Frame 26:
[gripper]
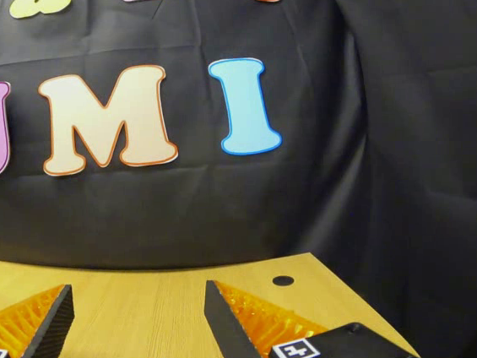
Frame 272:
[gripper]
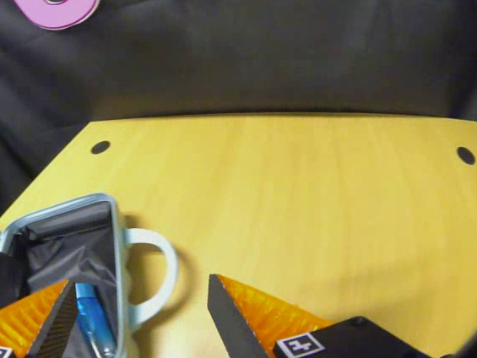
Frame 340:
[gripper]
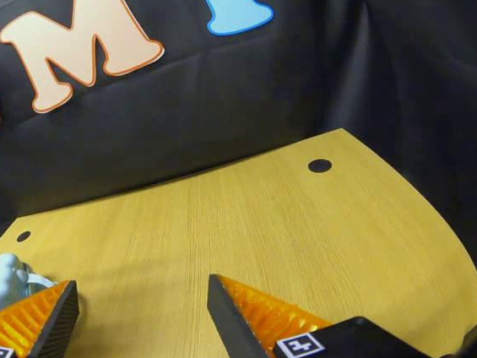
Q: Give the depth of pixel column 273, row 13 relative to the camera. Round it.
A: About 57 centimeters from the camera.
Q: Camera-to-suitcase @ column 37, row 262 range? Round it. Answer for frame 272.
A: 33 centimeters or so.
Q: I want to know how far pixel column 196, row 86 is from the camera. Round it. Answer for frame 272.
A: Somewhere near 55 centimeters.
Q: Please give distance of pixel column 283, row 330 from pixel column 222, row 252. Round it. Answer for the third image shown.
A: About 38 centimeters apart.
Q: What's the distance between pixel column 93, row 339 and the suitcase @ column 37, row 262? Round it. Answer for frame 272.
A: It comes to 20 centimeters.
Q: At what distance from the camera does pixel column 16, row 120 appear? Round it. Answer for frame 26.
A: 53 centimeters or so.
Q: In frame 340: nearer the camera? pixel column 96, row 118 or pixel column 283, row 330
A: Closer: pixel column 283, row 330
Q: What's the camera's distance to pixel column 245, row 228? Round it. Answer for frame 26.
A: Roughly 77 centimeters.
